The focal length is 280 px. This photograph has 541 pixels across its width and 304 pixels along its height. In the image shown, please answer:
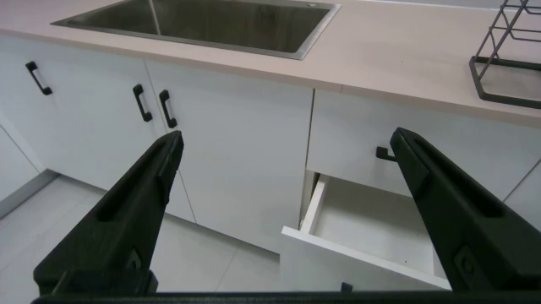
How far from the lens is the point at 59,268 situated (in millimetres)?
65

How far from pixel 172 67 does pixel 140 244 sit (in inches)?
21.39

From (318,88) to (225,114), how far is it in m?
0.221

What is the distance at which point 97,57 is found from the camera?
2.042ft

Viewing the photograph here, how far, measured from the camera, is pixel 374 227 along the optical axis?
2.296 feet

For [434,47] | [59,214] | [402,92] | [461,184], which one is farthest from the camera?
[59,214]

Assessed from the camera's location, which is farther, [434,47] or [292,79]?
[434,47]

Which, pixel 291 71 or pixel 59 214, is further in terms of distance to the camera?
pixel 59 214

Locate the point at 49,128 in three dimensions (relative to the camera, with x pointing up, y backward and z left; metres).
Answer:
(0.092, -0.919, 0.736)

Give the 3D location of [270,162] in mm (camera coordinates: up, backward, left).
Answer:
(-15, -639, -4)

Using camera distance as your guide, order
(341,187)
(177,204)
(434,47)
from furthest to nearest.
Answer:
(177,204)
(341,187)
(434,47)

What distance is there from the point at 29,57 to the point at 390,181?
0.939 m

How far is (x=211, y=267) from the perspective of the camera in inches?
37.36

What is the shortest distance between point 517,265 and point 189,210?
3.031ft

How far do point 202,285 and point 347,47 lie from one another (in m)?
0.833

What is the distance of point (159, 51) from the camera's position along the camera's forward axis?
55.0 centimetres

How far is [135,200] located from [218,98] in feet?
1.659

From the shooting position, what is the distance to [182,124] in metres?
0.666

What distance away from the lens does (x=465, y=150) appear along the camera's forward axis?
45.9 cm

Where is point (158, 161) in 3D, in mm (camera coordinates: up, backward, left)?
(-2, -108, 43)

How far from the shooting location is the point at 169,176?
112 millimetres

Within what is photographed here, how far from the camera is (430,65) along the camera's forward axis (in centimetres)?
49.8

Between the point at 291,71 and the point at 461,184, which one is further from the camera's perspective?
the point at 291,71
